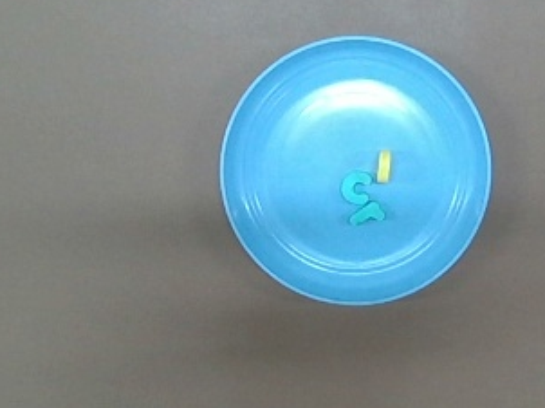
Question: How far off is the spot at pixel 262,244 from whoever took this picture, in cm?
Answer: 52.9 centimetres.

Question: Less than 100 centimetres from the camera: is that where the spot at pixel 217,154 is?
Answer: Yes.

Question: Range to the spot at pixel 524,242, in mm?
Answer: 524 millimetres.

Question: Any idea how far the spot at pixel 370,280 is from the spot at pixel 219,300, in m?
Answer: 0.120 metres.

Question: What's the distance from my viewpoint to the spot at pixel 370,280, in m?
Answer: 0.525 metres.

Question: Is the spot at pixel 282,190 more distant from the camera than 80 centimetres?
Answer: No.

